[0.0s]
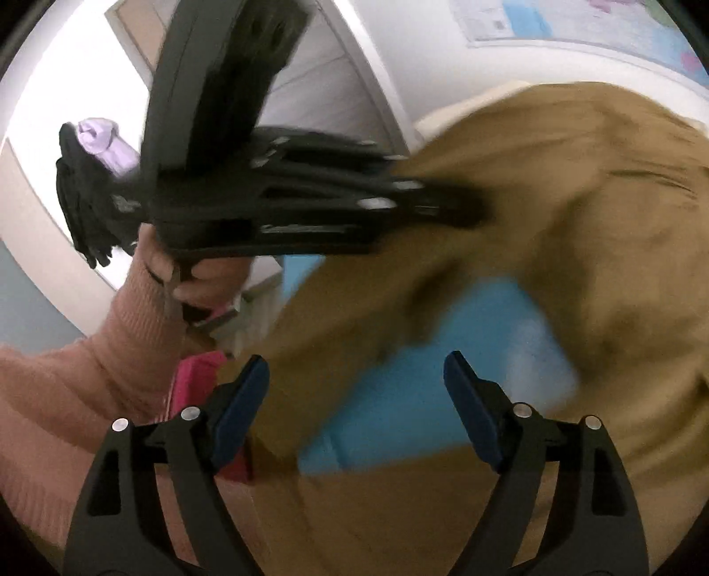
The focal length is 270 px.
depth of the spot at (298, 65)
around 85.6 centimetres

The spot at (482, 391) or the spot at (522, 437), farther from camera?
the spot at (482, 391)

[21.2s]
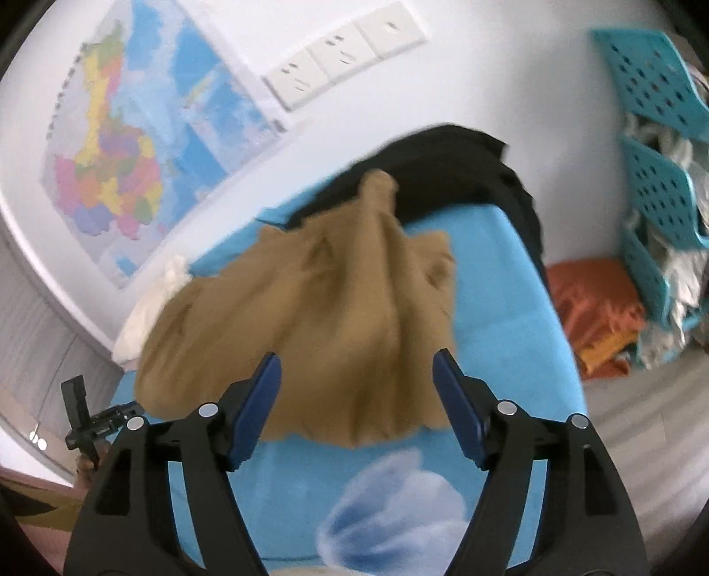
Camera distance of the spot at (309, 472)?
around 15.9 centimetres

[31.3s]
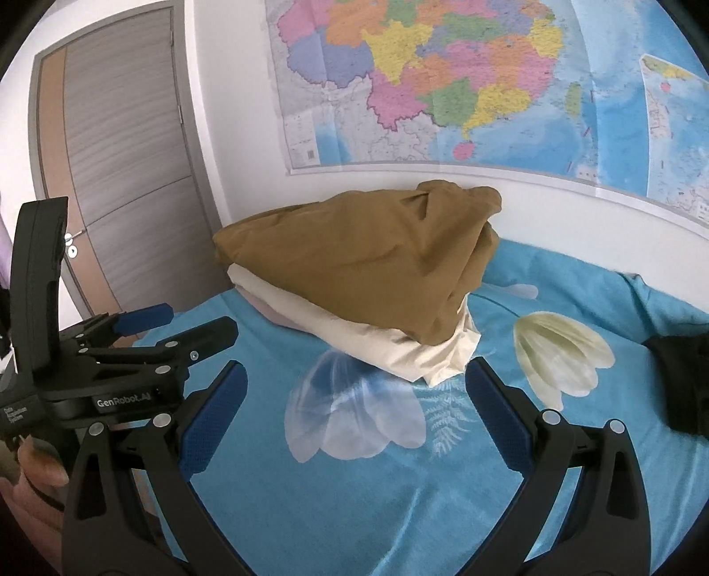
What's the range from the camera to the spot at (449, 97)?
around 28.7 centimetres

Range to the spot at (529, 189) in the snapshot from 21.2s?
around 41.1 centimetres

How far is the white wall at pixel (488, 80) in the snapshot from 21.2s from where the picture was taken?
around 29.7 centimetres

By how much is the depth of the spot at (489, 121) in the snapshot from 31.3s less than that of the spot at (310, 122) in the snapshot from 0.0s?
76.5 centimetres

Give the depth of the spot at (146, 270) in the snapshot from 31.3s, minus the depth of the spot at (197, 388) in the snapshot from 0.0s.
18.4 centimetres

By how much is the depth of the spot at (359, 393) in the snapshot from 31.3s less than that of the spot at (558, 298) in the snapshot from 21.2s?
21.0 centimetres

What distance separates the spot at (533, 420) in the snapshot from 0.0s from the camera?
around 6.3 centimetres

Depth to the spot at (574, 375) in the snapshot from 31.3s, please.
around 18.9 centimetres

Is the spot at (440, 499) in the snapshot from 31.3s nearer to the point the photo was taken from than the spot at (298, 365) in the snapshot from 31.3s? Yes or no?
yes

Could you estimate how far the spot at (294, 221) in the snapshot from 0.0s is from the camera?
around 9.9 centimetres

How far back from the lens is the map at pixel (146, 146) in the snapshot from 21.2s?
around 39.8 centimetres

